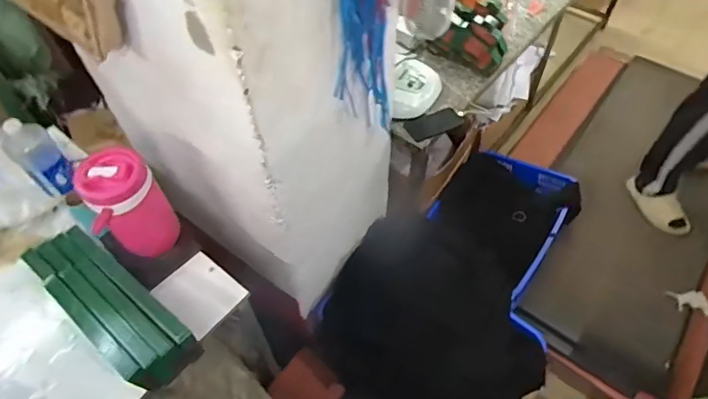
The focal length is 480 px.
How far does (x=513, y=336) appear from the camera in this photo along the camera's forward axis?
141.5cm

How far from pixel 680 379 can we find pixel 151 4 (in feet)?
5.922

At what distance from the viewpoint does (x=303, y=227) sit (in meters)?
1.324

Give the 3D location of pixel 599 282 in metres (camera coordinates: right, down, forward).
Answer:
(0.941, 0.318, 1.851)

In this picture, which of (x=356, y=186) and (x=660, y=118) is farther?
(x=660, y=118)

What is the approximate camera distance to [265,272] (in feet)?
4.815

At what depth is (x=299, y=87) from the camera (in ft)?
2.974

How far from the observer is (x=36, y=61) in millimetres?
2149

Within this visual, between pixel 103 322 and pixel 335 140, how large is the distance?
2.073 ft

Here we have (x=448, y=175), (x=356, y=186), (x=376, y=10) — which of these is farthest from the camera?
(x=448, y=175)

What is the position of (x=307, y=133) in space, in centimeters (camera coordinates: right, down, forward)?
(-9.9, -14.1, 102.7)

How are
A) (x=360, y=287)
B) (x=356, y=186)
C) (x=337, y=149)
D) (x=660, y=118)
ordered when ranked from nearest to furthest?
(x=337, y=149) < (x=356, y=186) < (x=360, y=287) < (x=660, y=118)

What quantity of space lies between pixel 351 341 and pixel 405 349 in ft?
0.562

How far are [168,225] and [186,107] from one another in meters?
0.282

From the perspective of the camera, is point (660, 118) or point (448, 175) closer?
point (448, 175)

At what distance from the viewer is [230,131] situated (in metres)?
1.223

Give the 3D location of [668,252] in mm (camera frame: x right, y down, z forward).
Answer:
(1185, 201, 1813)

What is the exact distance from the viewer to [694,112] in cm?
157.2

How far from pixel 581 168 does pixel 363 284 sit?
4.051 feet

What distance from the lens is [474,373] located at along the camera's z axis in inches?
55.37

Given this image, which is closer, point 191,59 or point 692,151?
point 191,59

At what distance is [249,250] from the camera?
56.52 inches

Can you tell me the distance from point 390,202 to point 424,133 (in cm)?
36.7
